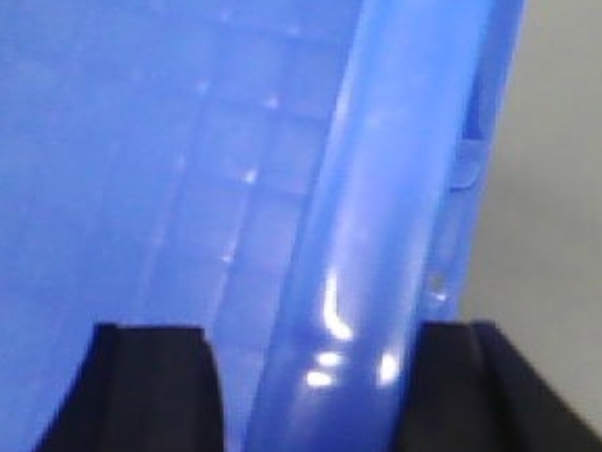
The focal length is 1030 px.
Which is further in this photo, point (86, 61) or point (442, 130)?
point (86, 61)

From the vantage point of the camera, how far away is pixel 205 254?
0.27 m

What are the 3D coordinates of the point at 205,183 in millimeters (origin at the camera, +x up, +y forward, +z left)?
(11, 278, 25)

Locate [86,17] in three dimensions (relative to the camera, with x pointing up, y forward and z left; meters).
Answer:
(0.059, 0.288, 0.061)

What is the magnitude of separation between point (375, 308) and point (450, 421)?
1.3 cm

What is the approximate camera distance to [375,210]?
4.55 inches

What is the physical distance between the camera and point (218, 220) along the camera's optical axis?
10.60 inches

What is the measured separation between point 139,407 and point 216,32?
0.21 m

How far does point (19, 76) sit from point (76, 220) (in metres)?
0.05

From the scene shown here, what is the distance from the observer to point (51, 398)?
273 millimetres

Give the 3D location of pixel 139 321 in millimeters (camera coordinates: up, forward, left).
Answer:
(-25, 278, 43)

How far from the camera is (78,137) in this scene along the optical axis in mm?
279

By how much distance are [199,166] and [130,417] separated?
188 millimetres

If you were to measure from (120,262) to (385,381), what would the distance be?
0.16 meters

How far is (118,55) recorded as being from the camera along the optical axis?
283 millimetres

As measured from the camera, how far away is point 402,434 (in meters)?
0.10

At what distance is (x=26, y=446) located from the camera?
0.939ft

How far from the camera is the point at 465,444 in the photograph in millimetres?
98

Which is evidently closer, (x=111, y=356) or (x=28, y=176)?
(x=111, y=356)

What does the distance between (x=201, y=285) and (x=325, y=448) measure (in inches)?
5.91
